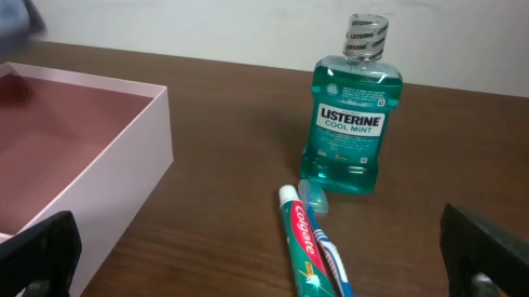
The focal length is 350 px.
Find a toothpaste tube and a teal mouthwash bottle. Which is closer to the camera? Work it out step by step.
Toothpaste tube: at (310, 264), depth ≈ 26.2 cm
Teal mouthwash bottle: at (358, 82), depth ≈ 29.7 cm
Comparison: 26.2 < 29.7
Closer to the camera: toothpaste tube
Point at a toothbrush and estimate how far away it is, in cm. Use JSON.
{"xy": [327, 246], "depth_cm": 28.0}
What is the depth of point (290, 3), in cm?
57.8
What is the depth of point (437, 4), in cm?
53.4
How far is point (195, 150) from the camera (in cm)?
41.4
